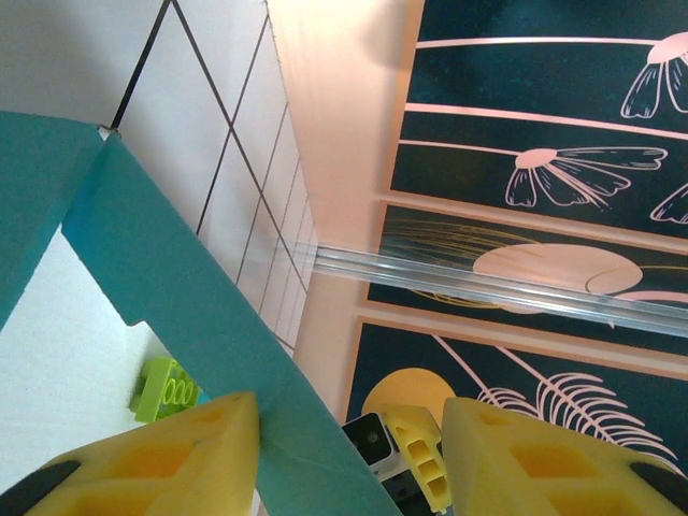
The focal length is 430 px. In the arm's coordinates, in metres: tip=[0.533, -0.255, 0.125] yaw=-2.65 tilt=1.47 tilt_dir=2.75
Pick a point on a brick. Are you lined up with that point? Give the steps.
Brick: pixel (161, 389)
Going straight down, the gripper lands at: (304, 407)
Error right in the image ≈ -0.018 m
Error up in the image ≈ -0.127 m (measured in the arm's xy plane; from this camera angle, the point appears above the landing spot)
Image right, in the arm's axes = (cos(yaw), sin(yaw)) = (cos(-2.65), sin(-2.65)) = (-0.882, -0.472)
Image up, in the arm's axes = (-sin(yaw), cos(yaw)) = (0.472, -0.882)
Move = error right * image right + error up * image up = -0.018 * (-0.882, -0.472) + (-0.127) * (0.472, -0.882) = (-0.044, 0.121) m
Target = tip + move = (0.533, -0.255) + (-0.044, 0.121) = (0.489, -0.134) m
Distance to move = sqrt((-0.044)^2 + 0.121^2) = 0.129 m
Lined up (within 0.02 m)? 0.129 >= 0.02, so no
